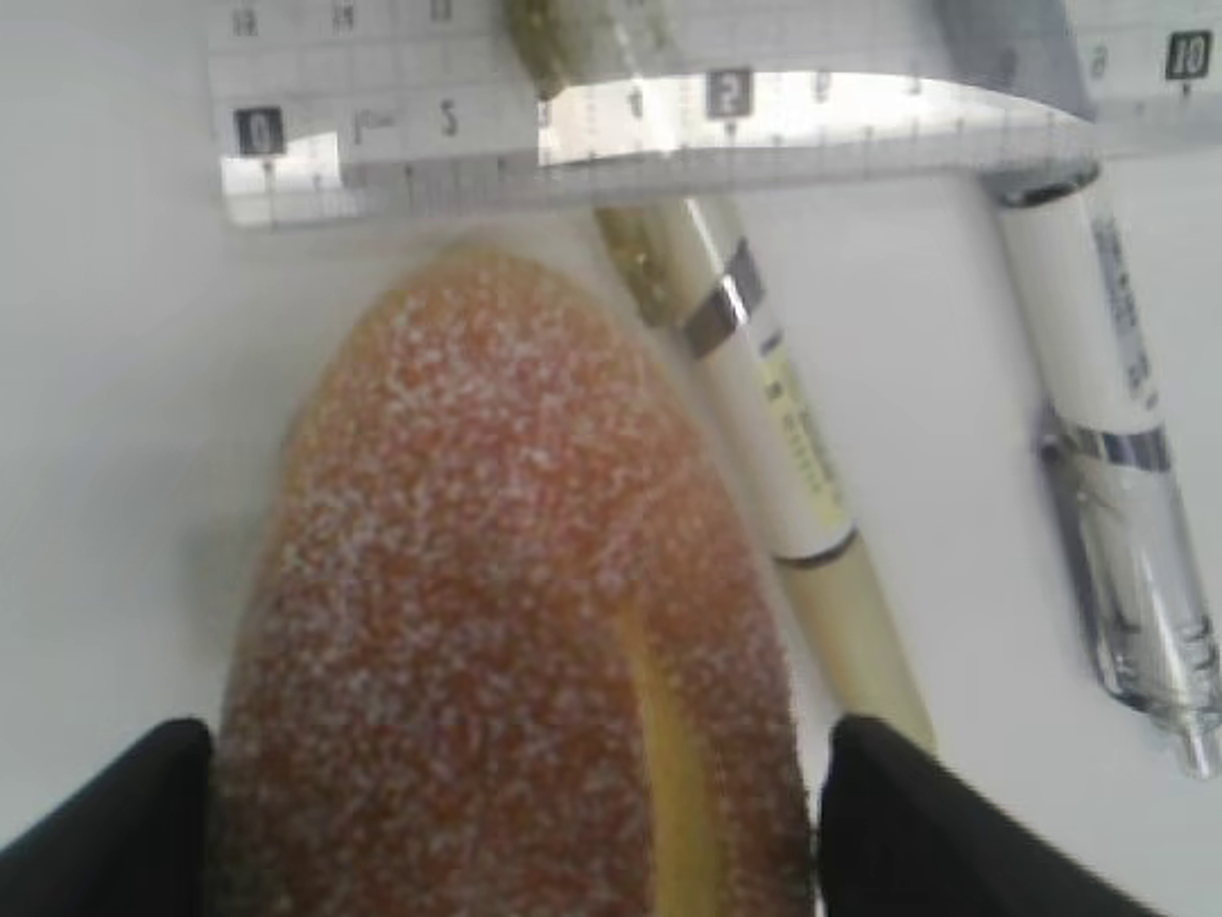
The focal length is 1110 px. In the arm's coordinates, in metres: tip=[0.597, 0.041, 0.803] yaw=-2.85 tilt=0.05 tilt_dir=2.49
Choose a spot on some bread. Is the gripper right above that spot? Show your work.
Bread: at (510, 682)
Spot straight below the gripper: (521, 800)
Offset right in the picture ≈ -0.002 m
Offset up in the picture ≈ 0.027 m
Picture right, in the arm's axes = (cos(yaw), sin(yaw)) = (cos(-2.85), sin(-2.85)) = (-0.958, -0.287)
Picture up, in the arm's axes = (-sin(yaw), cos(yaw)) = (0.287, -0.958)
Move = offset right × picture right + offset up × picture up = -0.002 × (-0.958, -0.287) + 0.027 × (0.287, -0.958) = (0.010, -0.025) m
New position = tip + move = (0.597, 0.041) + (0.010, -0.025) = (0.607, 0.016) m
Length of the move = √(0.010² + (-0.025)²) = 0.027 m
Lined up (within 0.02 m)? 0.027 ≥ 0.02, so no
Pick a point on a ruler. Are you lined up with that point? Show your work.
Ruler: at (680, 125)
Spot straight below the gripper: (521, 800)
Offset right in the picture ≈ 0.018 m
Offset up in the picture ≈ 0.067 m
Picture right, in the arm's axes = (cos(yaw), sin(yaw)) = (cos(-2.85), sin(-2.85)) = (-0.958, -0.287)
Picture up, in the arm's axes = (-sin(yaw), cos(yaw)) = (0.287, -0.958)
Move = offset right × picture right + offset up × picture up = 0.018 × (-0.958, -0.287) + 0.067 × (0.287, -0.958) = (0.002, -0.069) m
New position = tip + move = (0.597, 0.041) + (0.002, -0.069) = (0.599, -0.028) m
Length of the move = √(0.002² + (-0.069)²) = 0.069 m
Lined up (within 0.02 m)? 0.069 ≥ 0.02, so no
